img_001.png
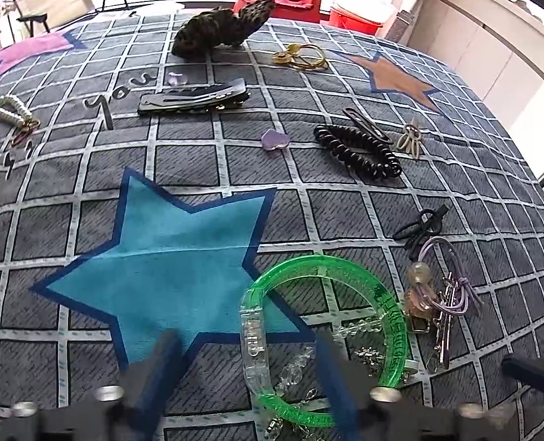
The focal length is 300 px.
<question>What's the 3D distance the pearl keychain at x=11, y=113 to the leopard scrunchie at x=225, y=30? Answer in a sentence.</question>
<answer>That's roughly 210 millimeters.</answer>
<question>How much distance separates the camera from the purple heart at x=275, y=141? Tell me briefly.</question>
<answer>Around 194 millimeters.</answer>
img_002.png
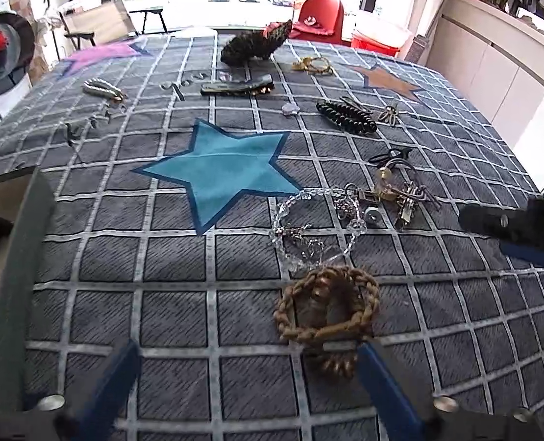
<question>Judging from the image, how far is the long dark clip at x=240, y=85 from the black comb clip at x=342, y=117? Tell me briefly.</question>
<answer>Roughly 121 millimeters in a straight line.</answer>
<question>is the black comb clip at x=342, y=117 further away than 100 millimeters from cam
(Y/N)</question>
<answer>Y</answer>
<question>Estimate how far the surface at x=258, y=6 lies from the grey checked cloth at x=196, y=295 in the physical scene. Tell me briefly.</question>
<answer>Somewhere around 2166 millimeters.</answer>
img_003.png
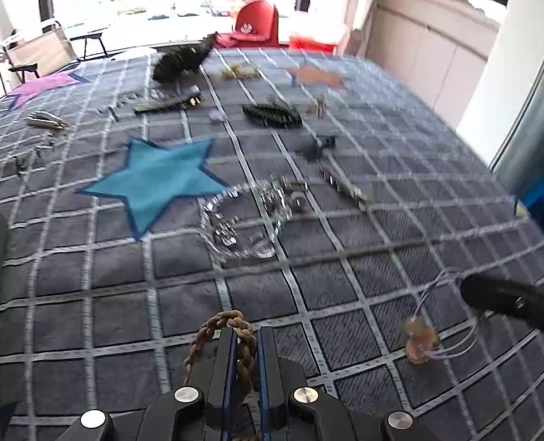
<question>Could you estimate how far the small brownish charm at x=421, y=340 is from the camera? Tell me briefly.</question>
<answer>Somewhere near 154 millimeters.</answer>
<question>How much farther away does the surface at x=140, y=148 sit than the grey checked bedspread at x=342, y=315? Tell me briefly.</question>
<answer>89 millimeters behind.</answer>
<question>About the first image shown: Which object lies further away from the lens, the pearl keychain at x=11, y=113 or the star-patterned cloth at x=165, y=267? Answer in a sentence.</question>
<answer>The pearl keychain, it's more distant.</answer>
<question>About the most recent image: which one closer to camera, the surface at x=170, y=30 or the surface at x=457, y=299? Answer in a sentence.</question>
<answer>The surface at x=457, y=299 is closest.</answer>
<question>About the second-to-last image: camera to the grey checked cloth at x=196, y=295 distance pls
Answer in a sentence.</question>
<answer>Its depth is about 161 millimeters.</answer>
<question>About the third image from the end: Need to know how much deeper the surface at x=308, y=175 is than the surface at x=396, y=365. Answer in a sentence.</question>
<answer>It's 69 millimeters farther away.</answer>
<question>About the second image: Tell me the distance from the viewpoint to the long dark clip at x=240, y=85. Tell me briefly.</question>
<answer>Looks like 321 millimeters.</answer>
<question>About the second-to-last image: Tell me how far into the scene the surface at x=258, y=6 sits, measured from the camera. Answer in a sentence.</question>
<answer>Its depth is about 1699 millimeters.</answer>
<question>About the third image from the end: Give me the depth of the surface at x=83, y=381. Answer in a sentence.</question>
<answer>The surface at x=83, y=381 sits about 97 millimeters away.</answer>
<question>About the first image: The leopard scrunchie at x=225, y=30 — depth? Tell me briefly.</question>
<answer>Roughly 246 millimeters.</answer>
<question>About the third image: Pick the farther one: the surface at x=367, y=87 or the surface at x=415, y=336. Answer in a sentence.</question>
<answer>The surface at x=367, y=87 is further away.</answer>
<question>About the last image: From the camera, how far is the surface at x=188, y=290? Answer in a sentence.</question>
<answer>It's about 172 millimeters away.</answer>
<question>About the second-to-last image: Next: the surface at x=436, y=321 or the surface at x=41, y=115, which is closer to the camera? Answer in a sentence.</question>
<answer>That's the surface at x=436, y=321.</answer>
